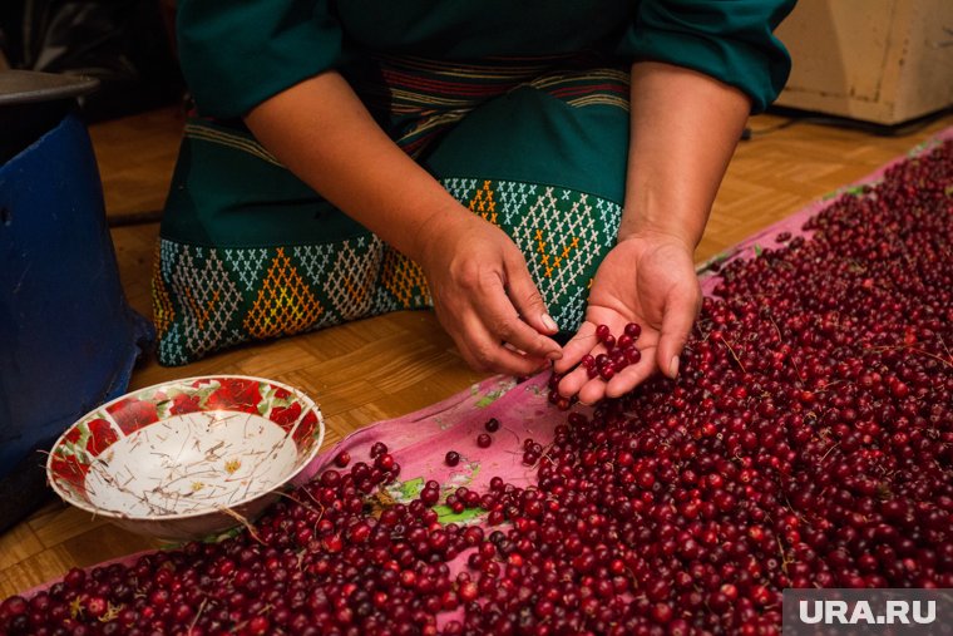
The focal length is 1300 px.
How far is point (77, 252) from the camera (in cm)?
112.5
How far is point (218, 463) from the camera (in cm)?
105.9
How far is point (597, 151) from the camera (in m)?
1.280
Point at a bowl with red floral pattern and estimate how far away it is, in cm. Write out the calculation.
Location: (187, 455)
Edges: (49, 481), (322, 428)
Apparent span = sqrt((322 - 49)^2 + (481 - 428)^2) = 278 px
True span: about 22.5 cm
Depth = focal length * true span / apparent span = 1300 * 22.5 / 278 = 105.2 cm
